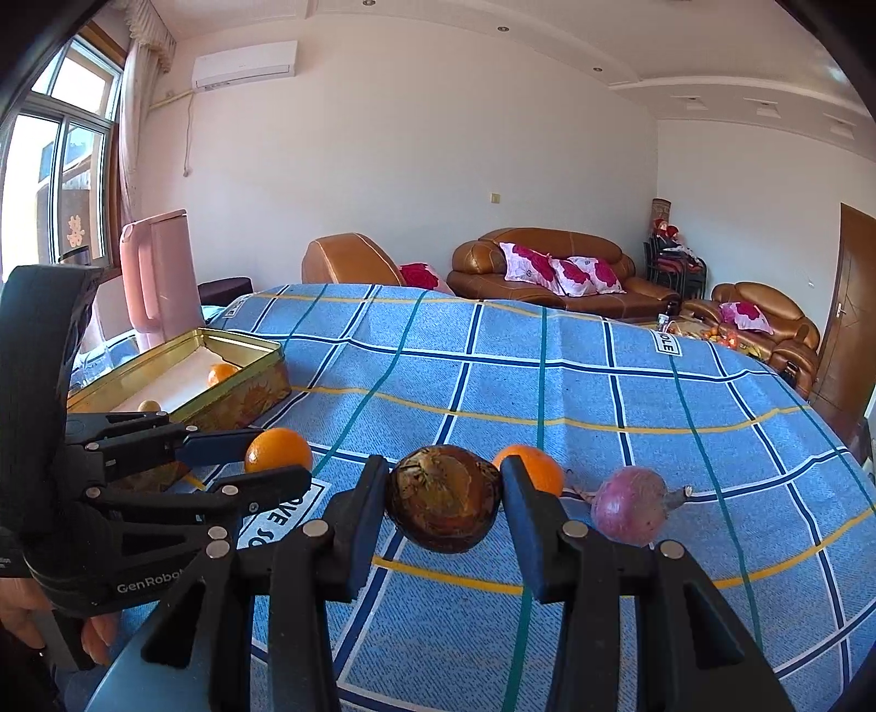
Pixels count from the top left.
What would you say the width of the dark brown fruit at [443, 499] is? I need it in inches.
~1.5 inches
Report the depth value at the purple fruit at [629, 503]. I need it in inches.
~6.0 inches
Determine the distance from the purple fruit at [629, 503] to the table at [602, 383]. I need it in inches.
~7.0 inches
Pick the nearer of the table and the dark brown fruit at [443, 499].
the dark brown fruit
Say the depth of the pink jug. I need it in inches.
~13.9 inches
